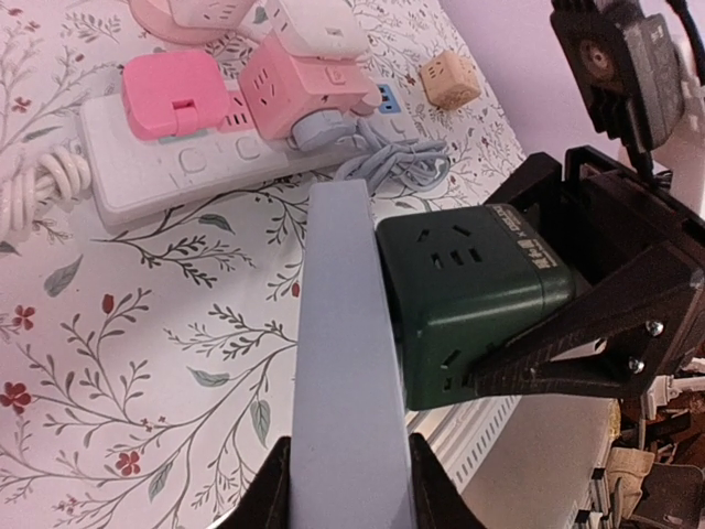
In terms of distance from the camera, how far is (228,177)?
0.227 meters

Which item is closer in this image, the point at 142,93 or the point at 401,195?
the point at 142,93

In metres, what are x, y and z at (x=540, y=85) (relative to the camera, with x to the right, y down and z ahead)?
(0.359, -0.326, 0.593)

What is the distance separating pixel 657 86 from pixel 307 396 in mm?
128

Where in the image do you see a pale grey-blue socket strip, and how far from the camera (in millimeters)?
[342,364], 91 millimeters

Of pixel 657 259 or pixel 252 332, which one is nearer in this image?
pixel 657 259

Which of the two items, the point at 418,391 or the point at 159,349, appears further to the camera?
the point at 159,349

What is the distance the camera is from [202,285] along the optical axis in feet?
0.755

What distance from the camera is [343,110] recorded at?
0.820 feet

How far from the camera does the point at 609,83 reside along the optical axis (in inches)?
3.46

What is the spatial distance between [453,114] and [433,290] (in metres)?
0.455

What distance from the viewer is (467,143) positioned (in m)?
0.488

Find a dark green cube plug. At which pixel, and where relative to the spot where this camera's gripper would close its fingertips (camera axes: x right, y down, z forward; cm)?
[468, 298], offset (3.3, -4.2, 0.8)

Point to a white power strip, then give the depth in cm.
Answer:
[165,165], 20.1 cm

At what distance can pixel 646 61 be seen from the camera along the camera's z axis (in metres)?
0.071

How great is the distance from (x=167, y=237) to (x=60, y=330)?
9.1 cm

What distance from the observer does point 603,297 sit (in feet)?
0.311

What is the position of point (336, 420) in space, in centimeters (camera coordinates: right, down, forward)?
(-0.3, 3.6, 8.0)

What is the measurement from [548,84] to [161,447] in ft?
2.511

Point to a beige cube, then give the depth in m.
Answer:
[449, 79], 0.423 m

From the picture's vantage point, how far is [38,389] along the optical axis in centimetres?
15.1
